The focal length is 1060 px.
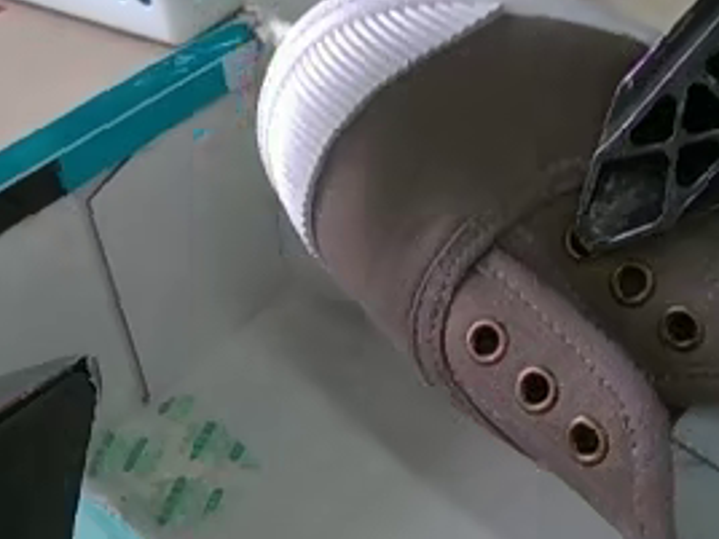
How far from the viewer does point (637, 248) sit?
170 mm

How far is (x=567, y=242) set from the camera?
173 mm

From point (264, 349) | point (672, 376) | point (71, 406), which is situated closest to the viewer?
point (71, 406)

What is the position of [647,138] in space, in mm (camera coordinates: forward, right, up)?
(163, 44, 20)

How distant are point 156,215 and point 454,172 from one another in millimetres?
110

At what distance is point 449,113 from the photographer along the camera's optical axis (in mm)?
184

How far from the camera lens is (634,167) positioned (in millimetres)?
166

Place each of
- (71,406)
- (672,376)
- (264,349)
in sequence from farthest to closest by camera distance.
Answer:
(264,349) > (672,376) > (71,406)

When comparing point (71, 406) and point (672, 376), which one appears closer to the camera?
point (71, 406)

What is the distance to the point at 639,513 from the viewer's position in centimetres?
16.3

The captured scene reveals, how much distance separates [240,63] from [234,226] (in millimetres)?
44

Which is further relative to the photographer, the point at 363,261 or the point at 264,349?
the point at 264,349

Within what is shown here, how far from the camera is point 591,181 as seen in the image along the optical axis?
0.169 meters

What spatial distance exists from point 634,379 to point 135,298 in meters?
0.149

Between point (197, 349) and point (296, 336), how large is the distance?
28mm

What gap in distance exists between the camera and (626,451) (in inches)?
6.36

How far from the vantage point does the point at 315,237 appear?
8.07 inches

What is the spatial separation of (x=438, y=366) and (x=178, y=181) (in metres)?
0.112

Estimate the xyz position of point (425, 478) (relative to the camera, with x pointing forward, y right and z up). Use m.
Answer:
(0.260, 0.016, -0.053)

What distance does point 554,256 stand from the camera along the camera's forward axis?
0.174 meters

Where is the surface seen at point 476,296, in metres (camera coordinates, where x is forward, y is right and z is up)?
(0.176, 0.019, -0.005)

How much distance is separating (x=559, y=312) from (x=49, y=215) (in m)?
0.133
